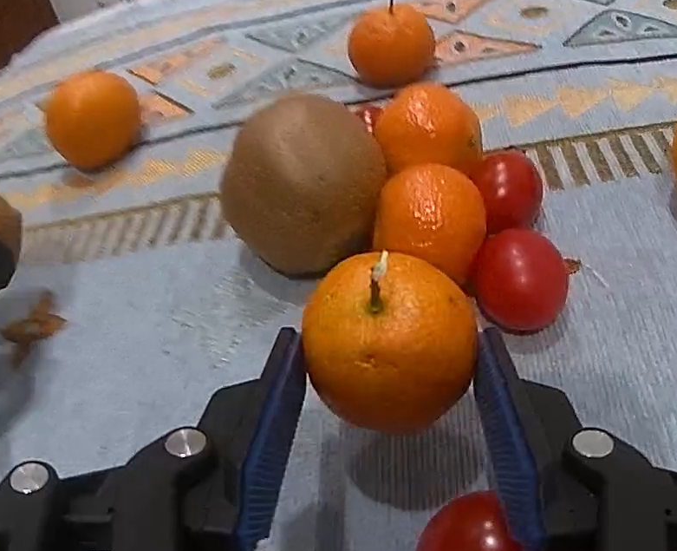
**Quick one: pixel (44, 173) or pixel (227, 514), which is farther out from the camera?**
Pixel (44, 173)

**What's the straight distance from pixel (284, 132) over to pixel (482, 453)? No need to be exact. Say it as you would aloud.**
One hundred fifteen millimetres

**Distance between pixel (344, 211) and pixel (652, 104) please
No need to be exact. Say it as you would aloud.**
One hundred fifty-nine millimetres

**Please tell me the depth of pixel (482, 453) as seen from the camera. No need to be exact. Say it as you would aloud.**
One hundred thirty-seven millimetres

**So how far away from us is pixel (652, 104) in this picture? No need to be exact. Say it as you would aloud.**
Two hundred eight millimetres

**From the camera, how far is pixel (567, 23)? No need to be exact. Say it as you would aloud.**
Two hundred sixty-eight millimetres

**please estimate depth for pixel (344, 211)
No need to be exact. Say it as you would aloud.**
One hundred sixty-seven millimetres

